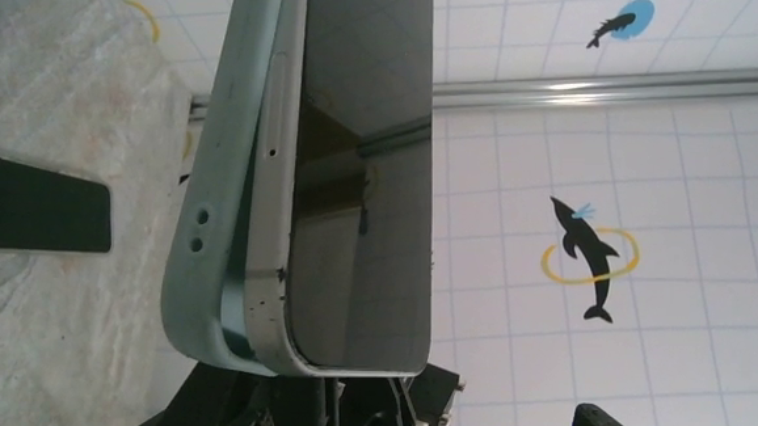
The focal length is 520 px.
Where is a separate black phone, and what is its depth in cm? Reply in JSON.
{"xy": [51, 211], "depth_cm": 43.7}
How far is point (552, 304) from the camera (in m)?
0.692
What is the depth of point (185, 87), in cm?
71.7
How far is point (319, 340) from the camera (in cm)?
8.8
